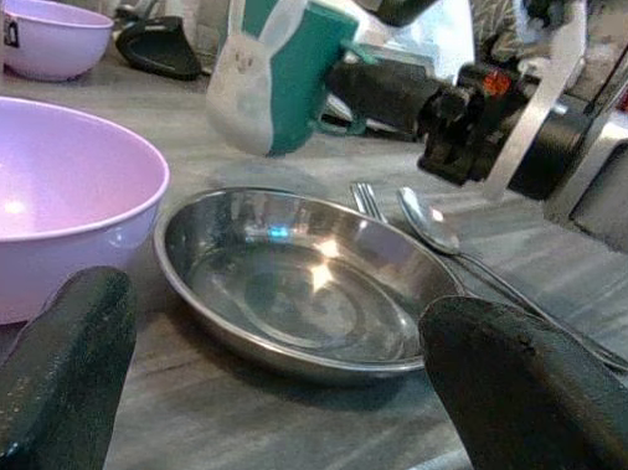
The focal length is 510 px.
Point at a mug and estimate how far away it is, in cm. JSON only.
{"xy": [286, 40], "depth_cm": 27.9}
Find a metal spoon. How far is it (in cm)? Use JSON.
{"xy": [426, 220], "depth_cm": 36.9}
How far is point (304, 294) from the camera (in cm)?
26.8
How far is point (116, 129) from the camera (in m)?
0.252
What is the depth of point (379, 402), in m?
0.219
